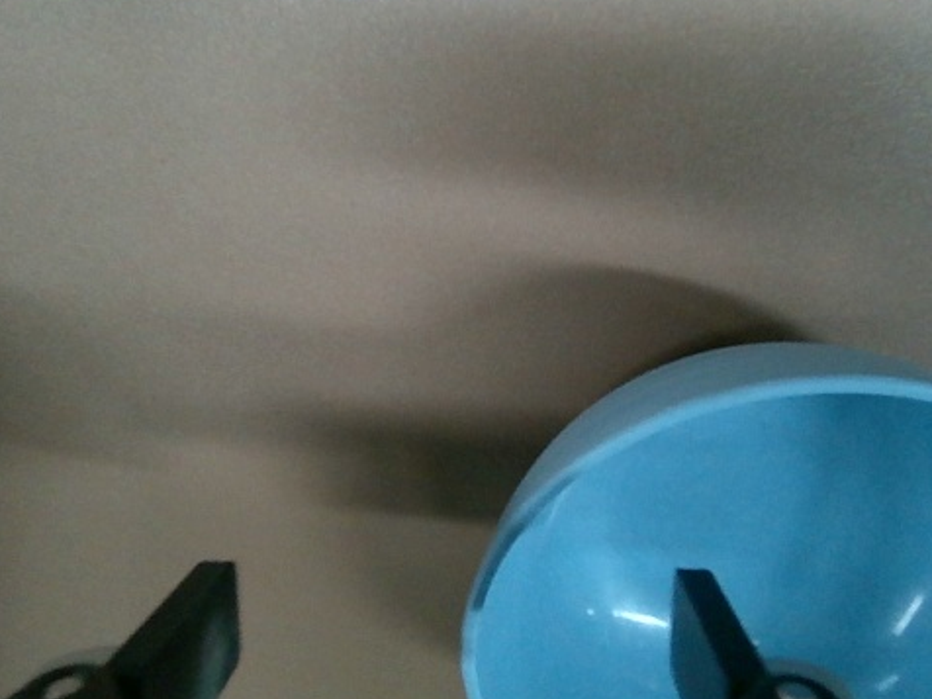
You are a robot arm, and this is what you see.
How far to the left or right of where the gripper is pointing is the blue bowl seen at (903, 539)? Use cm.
11.3 centimeters right.
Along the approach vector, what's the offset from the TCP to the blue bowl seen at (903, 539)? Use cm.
About 2.9 centimeters.
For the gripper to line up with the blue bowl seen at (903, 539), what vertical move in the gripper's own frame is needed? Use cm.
0.4 centimeters up.
